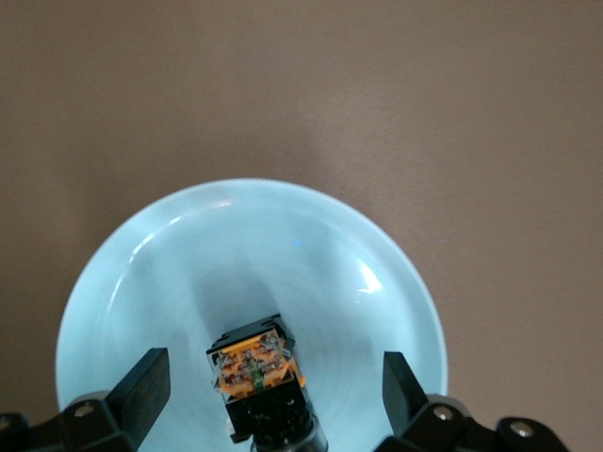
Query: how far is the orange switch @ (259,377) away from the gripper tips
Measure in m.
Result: 0.014 metres in a straight line.
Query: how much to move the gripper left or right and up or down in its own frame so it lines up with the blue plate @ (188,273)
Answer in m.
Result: Shift 0.047 metres left and 0.034 metres up.
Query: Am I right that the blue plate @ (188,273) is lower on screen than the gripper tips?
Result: No.
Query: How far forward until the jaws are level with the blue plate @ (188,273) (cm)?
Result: 2.4 centimetres from the fingertips.
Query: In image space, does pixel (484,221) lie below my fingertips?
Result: No.
